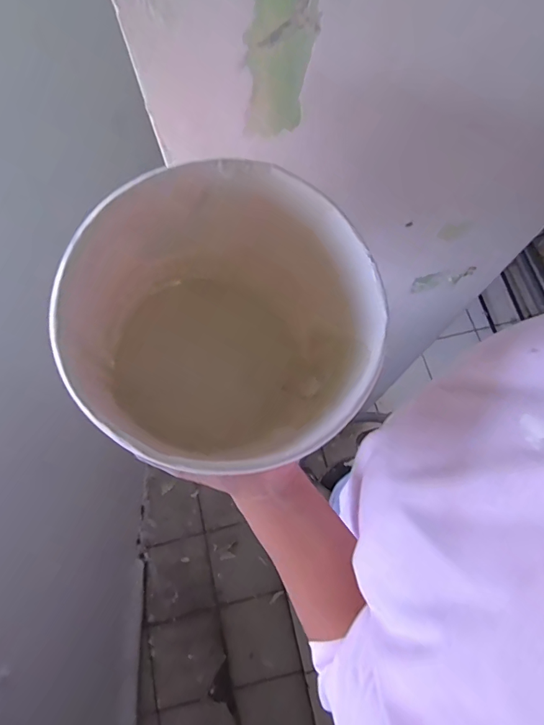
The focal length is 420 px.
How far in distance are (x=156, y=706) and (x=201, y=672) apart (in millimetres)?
195

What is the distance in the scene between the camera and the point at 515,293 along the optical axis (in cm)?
217.9

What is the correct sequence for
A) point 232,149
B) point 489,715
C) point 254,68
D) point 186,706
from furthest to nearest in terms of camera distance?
1. point 186,706
2. point 232,149
3. point 254,68
4. point 489,715

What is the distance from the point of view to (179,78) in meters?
0.256

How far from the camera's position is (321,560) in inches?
13.44

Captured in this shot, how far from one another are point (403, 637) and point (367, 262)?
0.208 meters

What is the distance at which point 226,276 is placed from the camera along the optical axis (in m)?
0.322

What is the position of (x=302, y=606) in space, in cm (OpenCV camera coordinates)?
(2.7, 22.0, 37.8)

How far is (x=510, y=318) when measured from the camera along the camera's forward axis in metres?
2.151

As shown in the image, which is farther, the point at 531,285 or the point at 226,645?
the point at 531,285

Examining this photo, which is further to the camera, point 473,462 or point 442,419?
point 442,419

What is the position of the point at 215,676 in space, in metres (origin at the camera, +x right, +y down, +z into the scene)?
(-0.230, 1.287, 1.713)

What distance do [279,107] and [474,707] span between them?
0.353m

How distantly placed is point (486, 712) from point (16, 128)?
42.69 inches

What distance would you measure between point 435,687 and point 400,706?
0.085 ft

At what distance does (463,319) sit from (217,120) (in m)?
2.056

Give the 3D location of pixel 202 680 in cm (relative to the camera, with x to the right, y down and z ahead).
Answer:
(-28.2, 128.4, 168.8)

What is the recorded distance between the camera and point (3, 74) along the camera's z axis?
2.603ft

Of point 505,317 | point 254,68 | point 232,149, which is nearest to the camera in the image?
point 254,68

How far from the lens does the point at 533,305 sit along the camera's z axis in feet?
7.053

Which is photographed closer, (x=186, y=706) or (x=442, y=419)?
(x=442, y=419)

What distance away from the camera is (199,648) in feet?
5.742

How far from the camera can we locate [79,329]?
0.241 m
